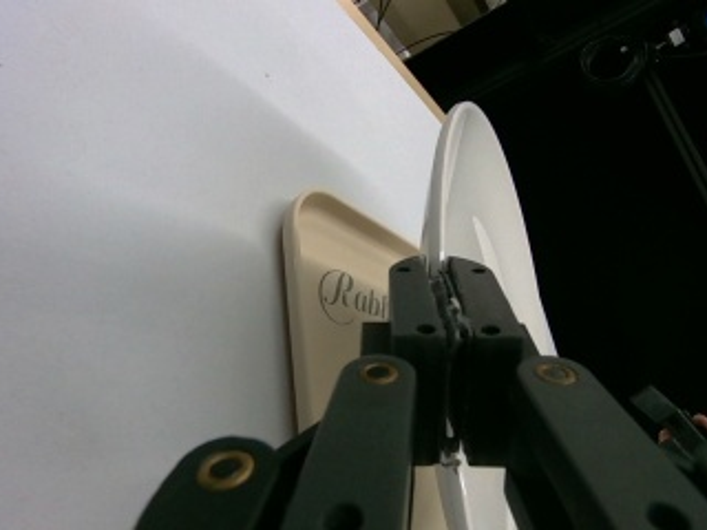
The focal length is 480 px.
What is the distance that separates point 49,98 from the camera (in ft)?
0.526

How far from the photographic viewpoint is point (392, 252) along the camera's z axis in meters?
0.321

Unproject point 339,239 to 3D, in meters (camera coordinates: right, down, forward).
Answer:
(-0.007, -0.014, 0.273)

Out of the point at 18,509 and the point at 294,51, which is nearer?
the point at 18,509

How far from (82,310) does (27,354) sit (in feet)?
0.063

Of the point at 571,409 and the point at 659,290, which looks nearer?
the point at 571,409

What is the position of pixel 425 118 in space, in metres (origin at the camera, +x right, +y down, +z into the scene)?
(0.080, -0.161, 0.521)

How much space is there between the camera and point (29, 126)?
0.152 metres

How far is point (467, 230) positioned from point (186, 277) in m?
0.125

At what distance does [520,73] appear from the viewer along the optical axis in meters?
1.282

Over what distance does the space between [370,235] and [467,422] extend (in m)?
0.219

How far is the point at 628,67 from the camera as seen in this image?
115.2 centimetres

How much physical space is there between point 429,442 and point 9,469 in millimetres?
100

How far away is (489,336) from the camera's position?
0.083 meters

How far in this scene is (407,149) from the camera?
434 mm

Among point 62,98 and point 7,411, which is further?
point 62,98

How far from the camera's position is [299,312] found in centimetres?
20.7

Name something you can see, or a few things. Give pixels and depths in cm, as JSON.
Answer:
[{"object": "plate", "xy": [482, 221], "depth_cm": 23.5}]
